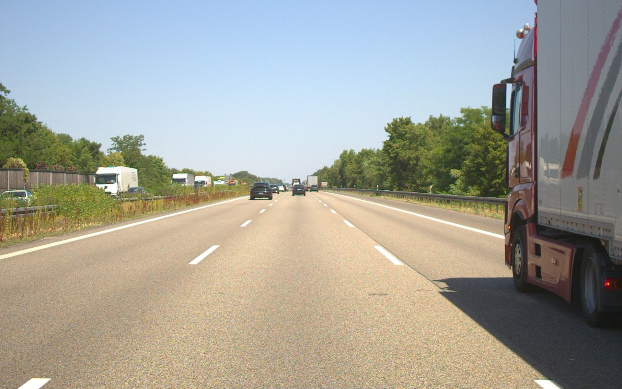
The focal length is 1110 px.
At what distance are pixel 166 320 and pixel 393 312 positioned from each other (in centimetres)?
260

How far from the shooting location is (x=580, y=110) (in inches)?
471

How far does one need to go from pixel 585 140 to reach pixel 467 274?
618 centimetres

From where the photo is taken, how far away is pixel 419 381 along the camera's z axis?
8262mm

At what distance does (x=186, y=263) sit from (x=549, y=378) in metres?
11.7

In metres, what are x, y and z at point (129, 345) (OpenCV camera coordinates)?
(-1.60, 1.37, 9.91)

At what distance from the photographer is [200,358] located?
9235 mm

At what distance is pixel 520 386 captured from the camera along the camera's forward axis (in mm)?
8083

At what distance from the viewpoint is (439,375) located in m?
8.65

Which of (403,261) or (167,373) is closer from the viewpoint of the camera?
(167,373)

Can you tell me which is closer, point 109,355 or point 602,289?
point 109,355

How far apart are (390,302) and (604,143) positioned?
3644 millimetres

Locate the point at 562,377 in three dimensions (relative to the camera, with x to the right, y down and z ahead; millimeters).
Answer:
(1933, 1412, 8447)

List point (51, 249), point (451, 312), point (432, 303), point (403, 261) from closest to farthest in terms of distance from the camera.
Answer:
point (451, 312) → point (432, 303) → point (403, 261) → point (51, 249)

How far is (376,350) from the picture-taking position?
384 inches

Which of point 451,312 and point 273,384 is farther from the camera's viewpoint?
point 451,312

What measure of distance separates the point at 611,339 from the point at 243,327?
3.59 meters

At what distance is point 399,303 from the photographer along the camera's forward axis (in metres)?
13.4

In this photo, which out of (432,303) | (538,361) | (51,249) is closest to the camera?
(538,361)

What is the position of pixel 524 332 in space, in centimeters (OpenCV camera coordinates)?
(211, 139, 1089)

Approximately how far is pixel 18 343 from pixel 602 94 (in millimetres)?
6027

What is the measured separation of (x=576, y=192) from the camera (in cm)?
1211

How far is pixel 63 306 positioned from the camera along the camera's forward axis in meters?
12.8
